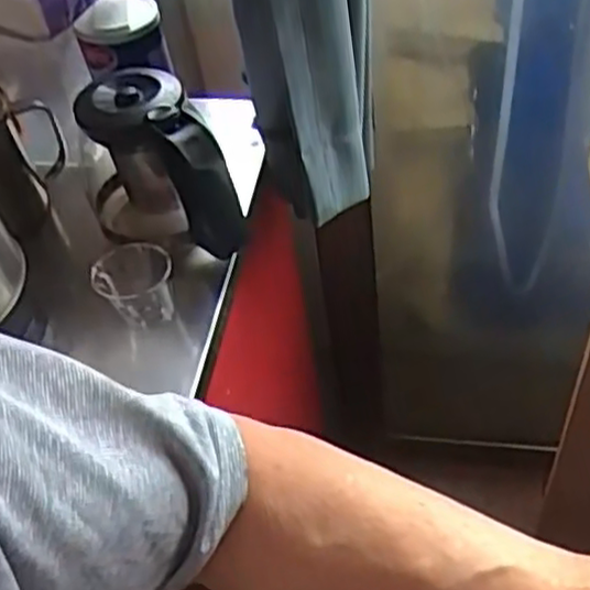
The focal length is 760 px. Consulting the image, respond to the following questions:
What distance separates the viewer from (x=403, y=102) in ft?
3.742

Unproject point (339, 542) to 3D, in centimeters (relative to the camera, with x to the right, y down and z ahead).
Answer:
(2.1, 11.6, 34.6)

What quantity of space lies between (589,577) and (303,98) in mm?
427

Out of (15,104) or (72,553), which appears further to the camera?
(15,104)

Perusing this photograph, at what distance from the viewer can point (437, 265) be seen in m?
1.300

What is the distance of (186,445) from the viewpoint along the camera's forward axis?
33.8 cm

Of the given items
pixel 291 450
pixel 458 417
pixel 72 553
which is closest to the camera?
pixel 72 553

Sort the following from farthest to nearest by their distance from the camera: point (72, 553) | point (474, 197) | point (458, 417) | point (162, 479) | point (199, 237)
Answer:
point (458, 417) > point (474, 197) > point (199, 237) > point (162, 479) > point (72, 553)

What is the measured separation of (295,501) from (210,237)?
1.024 ft

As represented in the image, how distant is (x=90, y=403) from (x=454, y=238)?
102.6 cm

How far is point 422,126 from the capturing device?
116.6 cm

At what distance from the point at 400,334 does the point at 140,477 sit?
3.487ft

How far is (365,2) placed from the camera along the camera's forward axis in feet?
2.174

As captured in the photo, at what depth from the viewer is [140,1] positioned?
2.082 ft

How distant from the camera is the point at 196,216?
62.0 centimetres

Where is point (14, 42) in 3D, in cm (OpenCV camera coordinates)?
(-18.6, -16.7, 58.5)

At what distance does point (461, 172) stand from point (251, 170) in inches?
19.52

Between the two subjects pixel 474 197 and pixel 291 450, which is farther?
pixel 474 197

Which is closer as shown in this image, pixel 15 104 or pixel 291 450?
pixel 291 450

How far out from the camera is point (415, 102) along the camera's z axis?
1145 millimetres

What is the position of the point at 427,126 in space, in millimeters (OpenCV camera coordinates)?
(202, -247, 1164)

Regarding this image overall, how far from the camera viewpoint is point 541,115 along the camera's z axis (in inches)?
46.28

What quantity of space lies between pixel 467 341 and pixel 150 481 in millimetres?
1077
